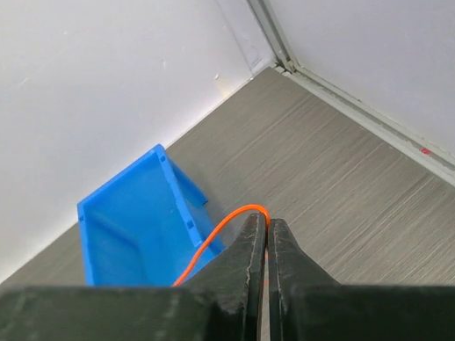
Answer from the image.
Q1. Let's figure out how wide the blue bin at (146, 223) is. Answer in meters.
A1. 0.19 meters

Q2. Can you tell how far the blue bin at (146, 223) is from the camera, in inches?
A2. 24 inches

